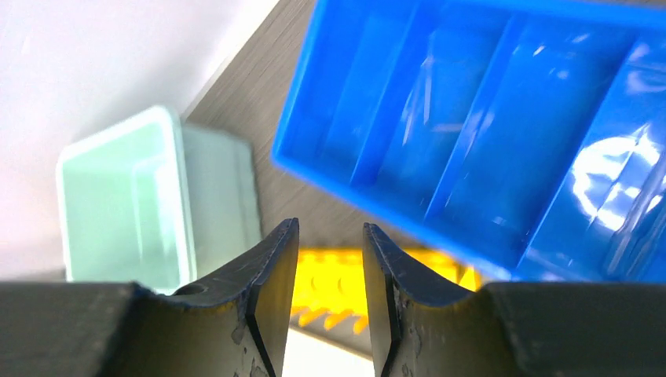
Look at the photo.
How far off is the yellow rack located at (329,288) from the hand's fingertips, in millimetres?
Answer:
Looks like 192 mm.
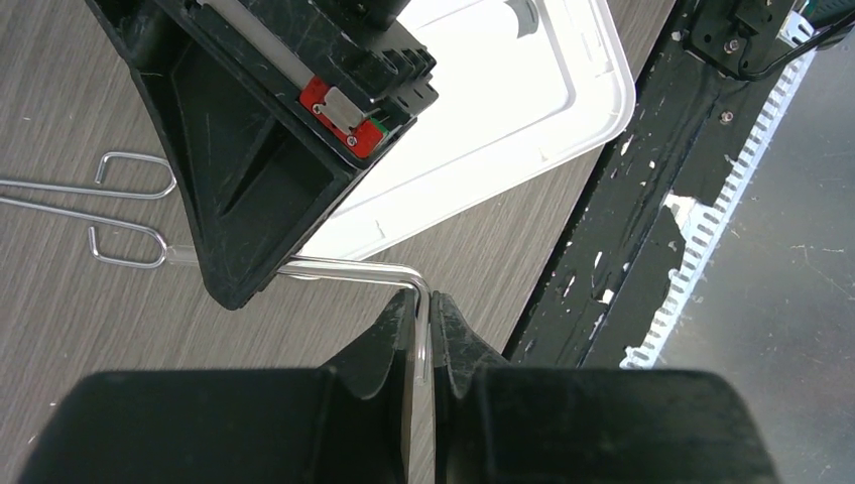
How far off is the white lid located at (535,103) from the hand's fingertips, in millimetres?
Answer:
Looks like 232 mm.
